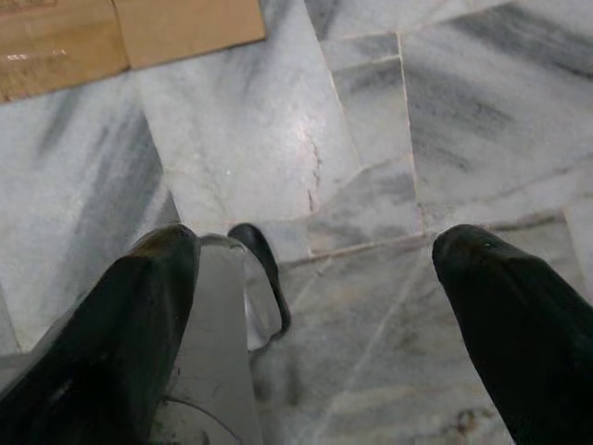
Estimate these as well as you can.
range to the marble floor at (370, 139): 628 mm
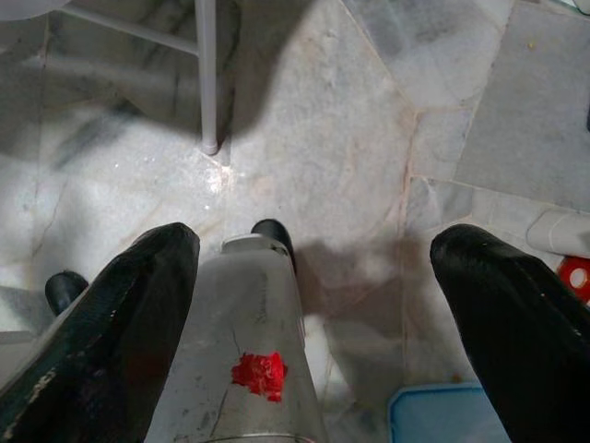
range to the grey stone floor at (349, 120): 602 mm
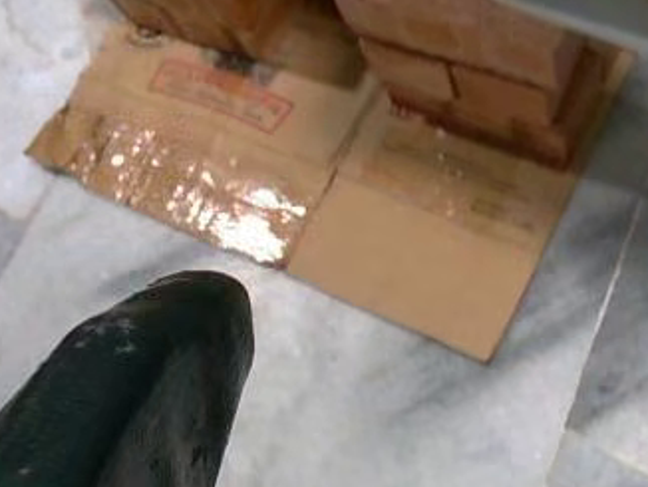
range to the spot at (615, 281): 703 mm
